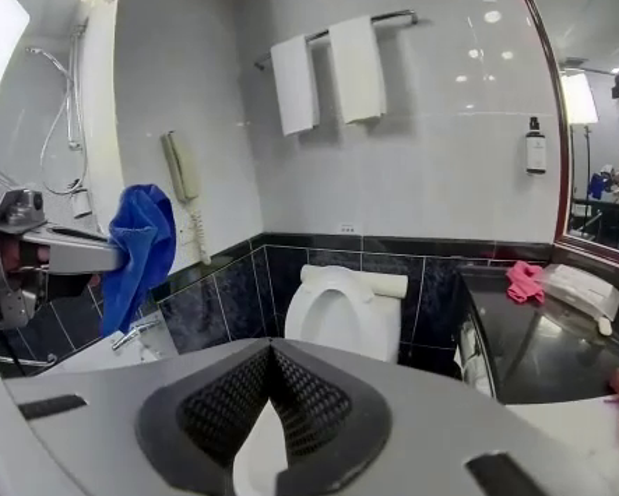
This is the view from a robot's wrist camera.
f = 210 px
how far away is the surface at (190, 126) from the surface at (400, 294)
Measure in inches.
36.5 in
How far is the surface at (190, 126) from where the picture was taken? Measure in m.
0.561 m
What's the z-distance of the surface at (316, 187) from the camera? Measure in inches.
31.7 in
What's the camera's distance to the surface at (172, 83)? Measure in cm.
46.4 cm
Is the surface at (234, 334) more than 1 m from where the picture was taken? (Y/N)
N
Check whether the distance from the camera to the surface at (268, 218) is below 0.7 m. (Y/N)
N
